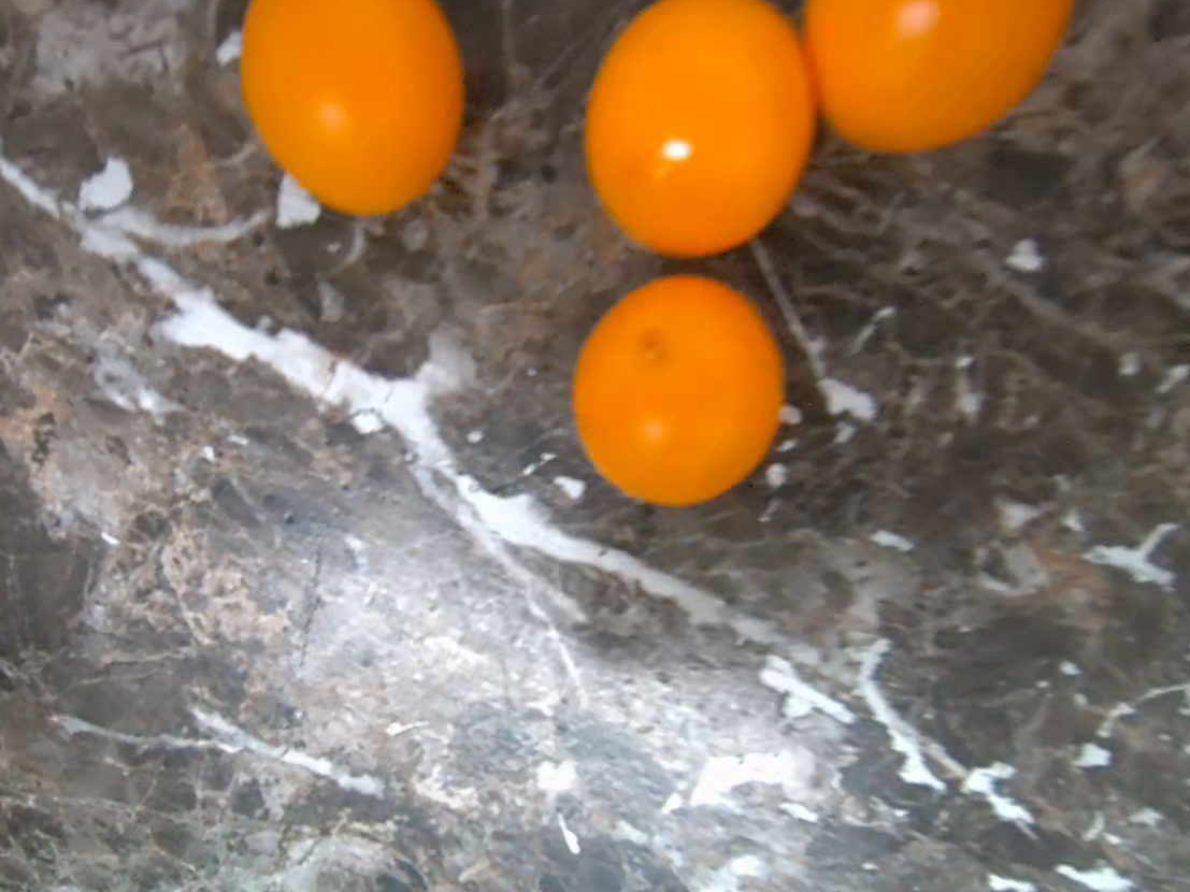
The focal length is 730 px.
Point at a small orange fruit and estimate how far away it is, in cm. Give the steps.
Position in the image: (355, 75)
Edge pixels: (256, 126), (449, 29)
Apparent size = sqrt((449 - 256)^2 + (126 - 29)^2) = 216 px
True size ≈ 3.2 cm
Distance from the camera = focal length * true size / apparent size = 730 * 3.2 / 216 = 10.8 cm
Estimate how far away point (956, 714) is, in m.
0.141
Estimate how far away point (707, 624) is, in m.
0.144
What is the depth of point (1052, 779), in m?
0.141
